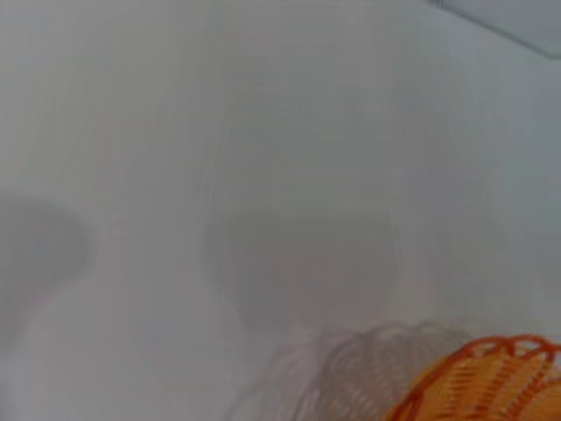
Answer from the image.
The distance from the camera to the spot at pixel (19, 223) is 16.3 cm.
Of the two, the spot at pixel (331, 156) and the spot at pixel (279, 278), the farther is the spot at pixel (331, 156).
From the viewpoint of this photo, the spot at pixel (493, 93) is 37.7 cm away.
The spot at pixel (331, 156) lies at a distance from the spot at pixel (505, 161) of about 15.7 cm.
